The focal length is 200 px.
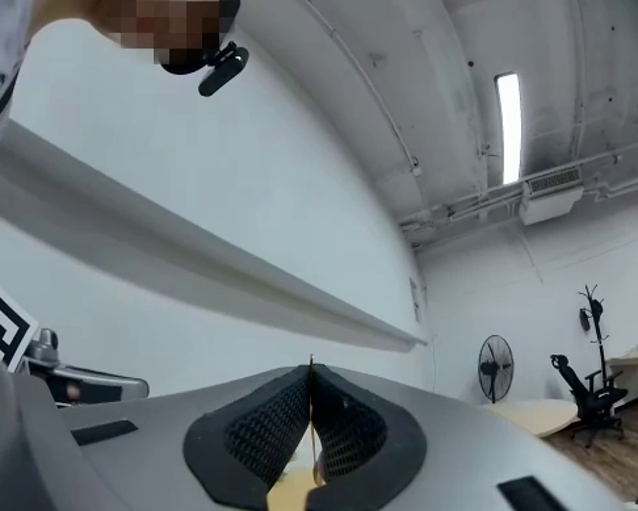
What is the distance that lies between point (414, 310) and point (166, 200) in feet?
7.920

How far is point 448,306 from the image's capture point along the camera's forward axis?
2.673m

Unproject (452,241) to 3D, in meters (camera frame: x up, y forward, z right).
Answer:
(0.270, 3.071, 2.278)

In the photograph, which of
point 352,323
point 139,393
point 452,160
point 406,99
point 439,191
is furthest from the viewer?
point 439,191

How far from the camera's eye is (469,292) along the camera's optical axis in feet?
8.429

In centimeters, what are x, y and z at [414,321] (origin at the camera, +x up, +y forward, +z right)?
(-71.4, 202.3, 106.4)

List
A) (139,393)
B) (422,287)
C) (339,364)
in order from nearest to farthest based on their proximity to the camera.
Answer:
(139,393)
(339,364)
(422,287)

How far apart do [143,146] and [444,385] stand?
3490 millimetres

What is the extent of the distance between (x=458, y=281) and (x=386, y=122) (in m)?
2.492

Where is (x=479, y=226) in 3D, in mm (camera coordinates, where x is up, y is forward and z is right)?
(515, 2835, 2689)

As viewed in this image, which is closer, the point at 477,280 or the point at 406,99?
the point at 406,99

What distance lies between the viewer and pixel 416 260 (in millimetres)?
3321

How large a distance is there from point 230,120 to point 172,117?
0.243 m

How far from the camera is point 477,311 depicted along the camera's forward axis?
237.7cm

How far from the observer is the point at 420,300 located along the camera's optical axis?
264.1 cm

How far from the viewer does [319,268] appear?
0.800 m

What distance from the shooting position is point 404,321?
170.3 centimetres

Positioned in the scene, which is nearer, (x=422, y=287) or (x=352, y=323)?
(x=352, y=323)

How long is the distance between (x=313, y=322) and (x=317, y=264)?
0.313m

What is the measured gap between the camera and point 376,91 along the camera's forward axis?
1.273 meters

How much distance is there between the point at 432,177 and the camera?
225.0 centimetres

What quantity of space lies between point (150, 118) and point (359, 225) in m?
1.233

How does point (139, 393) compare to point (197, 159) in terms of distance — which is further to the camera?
point (197, 159)
